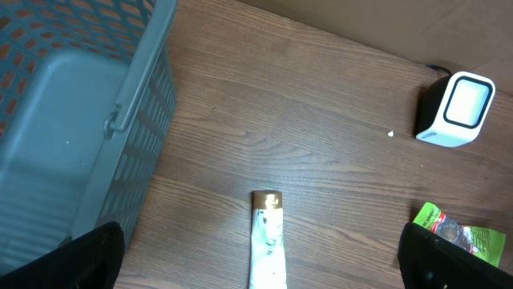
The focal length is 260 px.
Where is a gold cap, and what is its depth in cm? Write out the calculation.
Location: (266, 199)
Edge pixels: (253, 199), (281, 199)
Size in the image = 281 - 253 = 28 px
Physical size ≈ 4.7 cm
Distance = focal length * physical size / size in the image = 260 * 4.7 / 28 = 43.6 cm
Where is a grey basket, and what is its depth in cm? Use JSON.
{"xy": [88, 88], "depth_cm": 45.8}
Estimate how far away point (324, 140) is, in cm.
49.9
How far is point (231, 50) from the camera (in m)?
0.503
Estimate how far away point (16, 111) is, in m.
0.424
